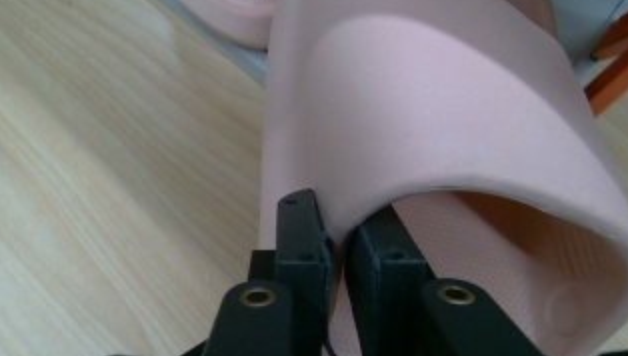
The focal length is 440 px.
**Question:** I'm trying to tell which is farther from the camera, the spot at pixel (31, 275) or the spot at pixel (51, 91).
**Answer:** spot at pixel (51, 91)

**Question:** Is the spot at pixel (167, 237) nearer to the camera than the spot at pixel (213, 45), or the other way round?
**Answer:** spot at pixel (167, 237)

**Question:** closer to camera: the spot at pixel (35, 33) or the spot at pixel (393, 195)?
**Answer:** spot at pixel (393, 195)

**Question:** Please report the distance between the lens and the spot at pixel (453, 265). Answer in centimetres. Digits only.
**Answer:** 19.0

